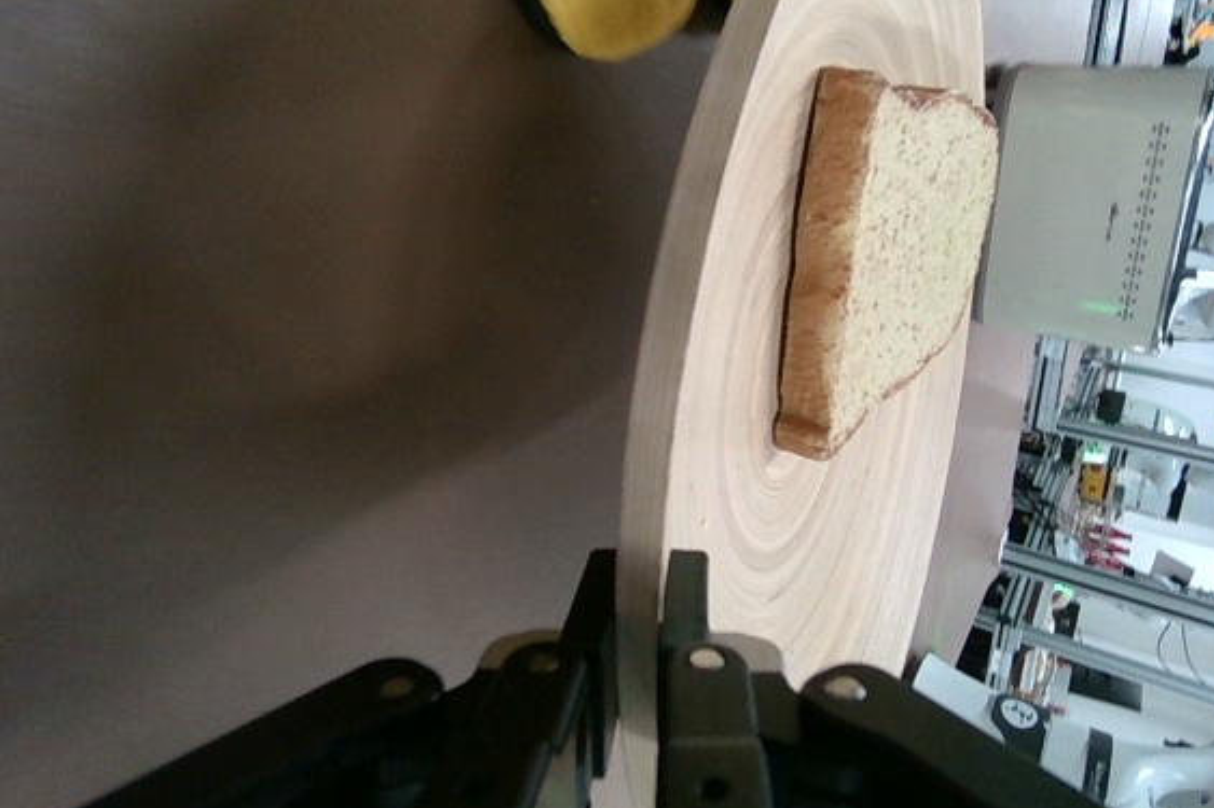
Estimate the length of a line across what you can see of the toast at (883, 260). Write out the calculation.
Physical size ≈ 10.8 cm
Endpoints: (855, 431), (912, 87)
Size in the image = √((912 - 855)² + (431 - 87)²) = 349 px
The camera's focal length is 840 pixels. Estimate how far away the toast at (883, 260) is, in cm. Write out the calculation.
Distance = focal length · physical size / size in the image = 840 · 10.8 / 349 = 26.0 cm
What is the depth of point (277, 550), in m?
0.188
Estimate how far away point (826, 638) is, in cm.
30.5
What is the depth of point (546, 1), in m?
0.218
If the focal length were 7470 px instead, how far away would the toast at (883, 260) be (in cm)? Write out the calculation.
Distance = focal length · physical size / size in the image = 7470 · 10.8 / 349 = 231.2 cm
